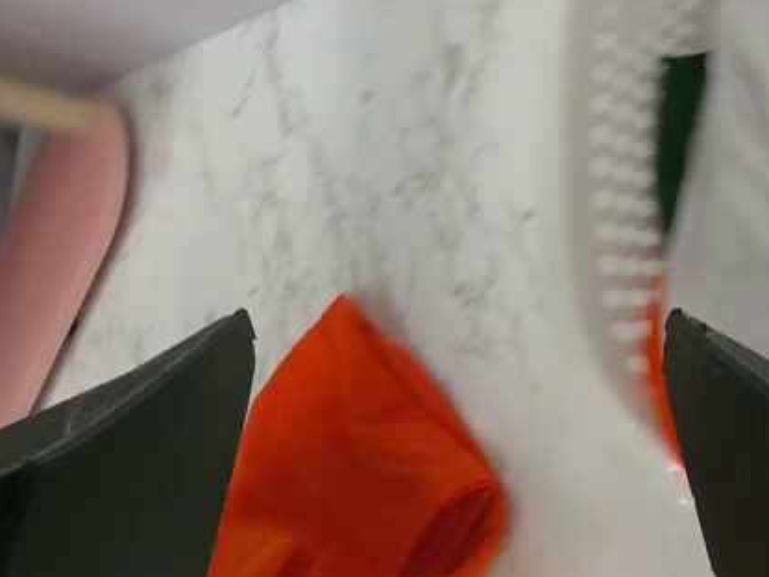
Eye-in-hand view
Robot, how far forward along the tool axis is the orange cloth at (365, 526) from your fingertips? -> 4.0 centimeters
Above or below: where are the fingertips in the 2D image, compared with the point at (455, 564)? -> above
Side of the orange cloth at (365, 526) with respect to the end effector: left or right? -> left
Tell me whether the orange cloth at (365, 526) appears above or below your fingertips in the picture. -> below
